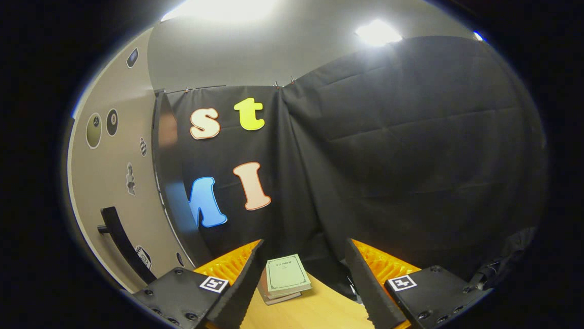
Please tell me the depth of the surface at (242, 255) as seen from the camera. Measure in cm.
11.2 centimeters
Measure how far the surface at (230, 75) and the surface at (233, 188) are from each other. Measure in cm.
100.9 centimeters
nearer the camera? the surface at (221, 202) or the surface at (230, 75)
the surface at (221, 202)
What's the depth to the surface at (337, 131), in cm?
86.9 centimeters
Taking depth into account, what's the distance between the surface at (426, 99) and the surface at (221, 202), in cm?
121.8 centimeters
